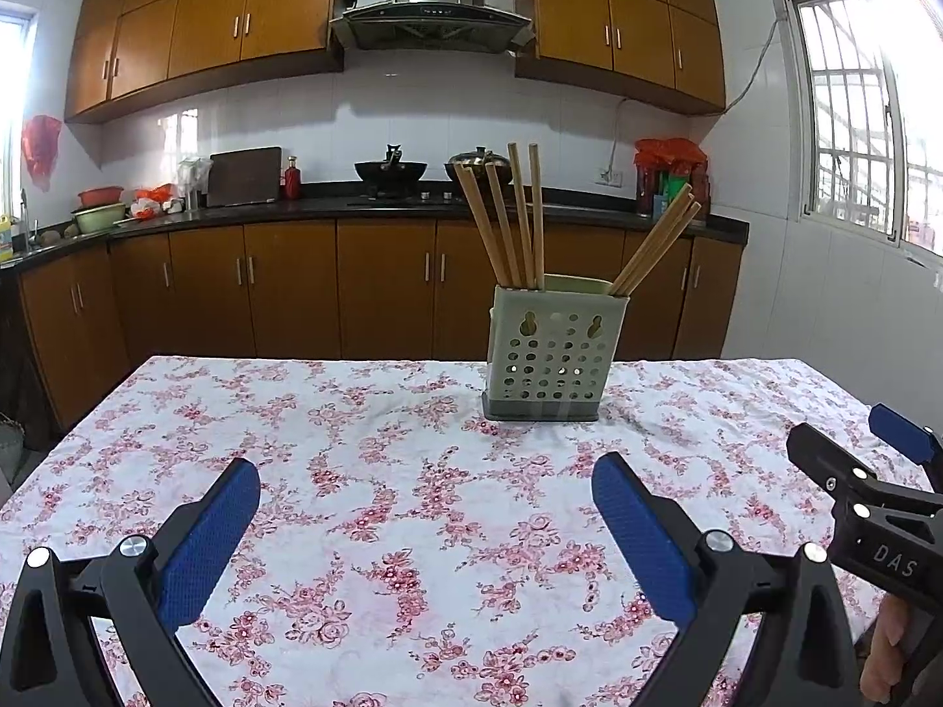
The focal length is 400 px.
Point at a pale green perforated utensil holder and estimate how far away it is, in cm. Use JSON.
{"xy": [551, 342], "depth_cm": 37.5}
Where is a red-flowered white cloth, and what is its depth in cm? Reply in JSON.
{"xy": [426, 582], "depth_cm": 22.8}
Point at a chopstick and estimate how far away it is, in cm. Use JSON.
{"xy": [512, 269], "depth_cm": 34.4}
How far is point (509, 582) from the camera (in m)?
0.226
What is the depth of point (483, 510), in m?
0.291
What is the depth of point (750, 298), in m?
1.486
